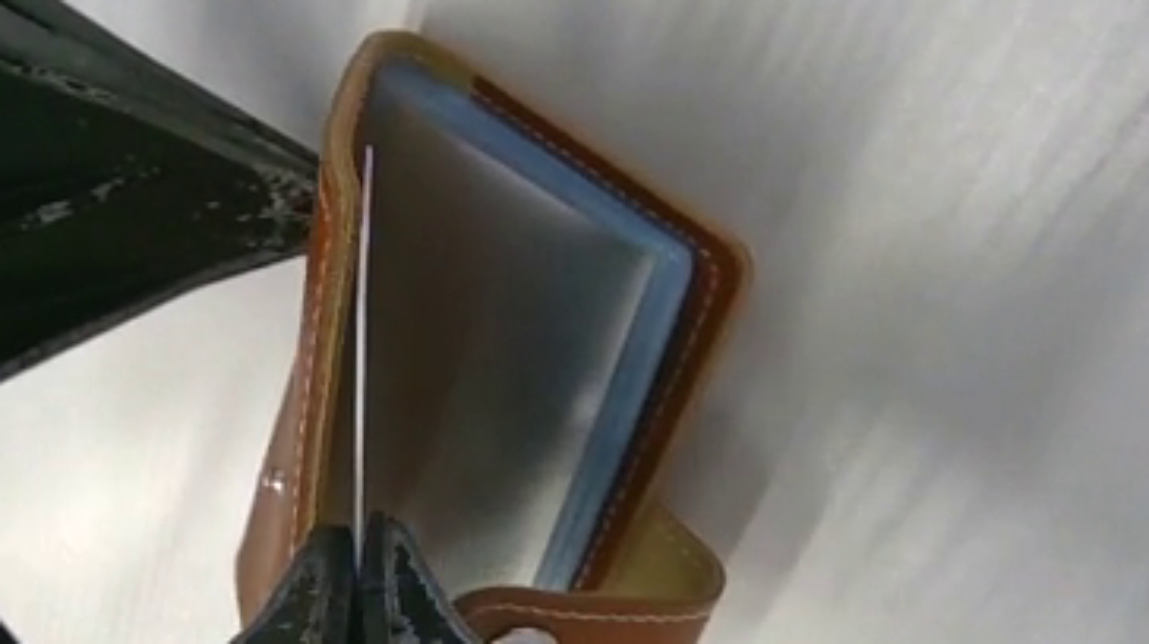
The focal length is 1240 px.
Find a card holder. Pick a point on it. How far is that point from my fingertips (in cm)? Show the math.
Where the fingertips would meet: pixel (363, 548), depth ≈ 14.9 cm
Card holder: pixel (553, 307), depth ≈ 17.5 cm
Forward = object depth - fingertip depth = 17.5 - 14.9 = 2.6 cm
Right of the fingertips ≈ 2.6 cm
Down from the fingertips ≈ -3.0 cm
Straight-line distance = √(forward² + right² + down²) = √(2.6² + 2.6² + (-3.0)²) = 4.7 cm
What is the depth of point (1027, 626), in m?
0.16
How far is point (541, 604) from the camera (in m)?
0.16
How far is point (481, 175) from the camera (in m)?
0.18
